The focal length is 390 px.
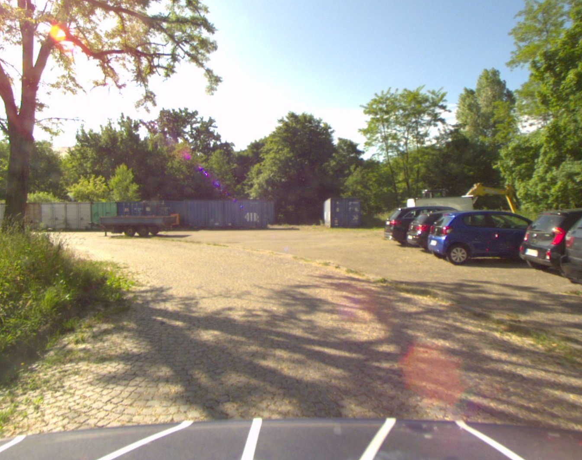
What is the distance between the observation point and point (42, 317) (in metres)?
5.24

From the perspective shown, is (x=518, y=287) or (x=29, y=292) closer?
(x=29, y=292)

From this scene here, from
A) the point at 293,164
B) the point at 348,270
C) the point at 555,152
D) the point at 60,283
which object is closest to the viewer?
the point at 60,283

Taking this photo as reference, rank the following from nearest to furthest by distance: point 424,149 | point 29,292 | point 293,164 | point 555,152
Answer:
point 29,292, point 555,152, point 424,149, point 293,164

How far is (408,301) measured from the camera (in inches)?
301

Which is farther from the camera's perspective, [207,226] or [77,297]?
[207,226]

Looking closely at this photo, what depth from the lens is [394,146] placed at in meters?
45.8

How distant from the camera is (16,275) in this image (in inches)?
223

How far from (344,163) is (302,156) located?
24.4 m

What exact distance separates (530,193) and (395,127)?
26225mm

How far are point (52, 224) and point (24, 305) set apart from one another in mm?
33883

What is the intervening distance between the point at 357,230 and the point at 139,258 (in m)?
19.6

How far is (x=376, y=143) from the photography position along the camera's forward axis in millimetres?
48196

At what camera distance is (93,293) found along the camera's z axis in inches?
297

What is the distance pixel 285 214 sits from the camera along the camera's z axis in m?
50.9

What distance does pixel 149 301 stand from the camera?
296 inches

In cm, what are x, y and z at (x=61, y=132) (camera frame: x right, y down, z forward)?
(-636, -268, 1031)

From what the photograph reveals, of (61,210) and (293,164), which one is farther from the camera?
(293,164)

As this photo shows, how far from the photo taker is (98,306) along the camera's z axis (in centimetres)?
690

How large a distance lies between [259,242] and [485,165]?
32.8 metres

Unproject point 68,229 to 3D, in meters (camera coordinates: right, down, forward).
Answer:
(-20.19, -0.04, 33.87)

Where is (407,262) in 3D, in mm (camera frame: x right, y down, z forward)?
(3487, 988, 12522)

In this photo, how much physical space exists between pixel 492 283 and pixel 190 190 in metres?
50.6
